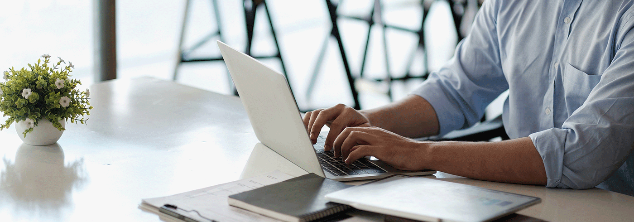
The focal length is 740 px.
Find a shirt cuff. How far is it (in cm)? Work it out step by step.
Position in the image: (551, 153)
Edge pixels: (547, 129), (556, 186)
Apparent span = √((556 - 547)² + (186 - 129)²) = 58 px
True span ≈ 9.1 cm
Depth = focal length · true span / apparent span = 740 · 9.1 / 58 = 116.1 cm
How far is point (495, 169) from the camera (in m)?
1.17
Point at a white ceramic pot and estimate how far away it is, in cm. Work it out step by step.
Position in the image: (40, 132)
Edge pixels: (17, 133), (63, 132)
Apparent span = √((63 - 17)² + (133 - 132)²) = 46 px
True span ≈ 7.9 cm
Depth = focal length · true span / apparent span = 740 · 7.9 / 46 = 127.1 cm
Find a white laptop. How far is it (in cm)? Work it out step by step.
Position in the image: (290, 122)
Edge pixels: (219, 46), (430, 174)
Apparent span = √((430 - 219)² + (174 - 46)²) = 247 px
True span ≈ 39.1 cm
Depth = focal length · true span / apparent span = 740 · 39.1 / 247 = 117.1 cm
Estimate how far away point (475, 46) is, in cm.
163.5
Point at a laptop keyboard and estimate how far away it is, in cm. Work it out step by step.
Position in the image: (340, 163)
Edge pixels: (313, 147), (386, 172)
Apparent span = √((386 - 313)² + (172 - 147)²) = 77 px
True span ≈ 12.5 cm
Depth = focal length · true span / apparent span = 740 · 12.5 / 77 = 120.1 cm
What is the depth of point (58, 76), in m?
1.29
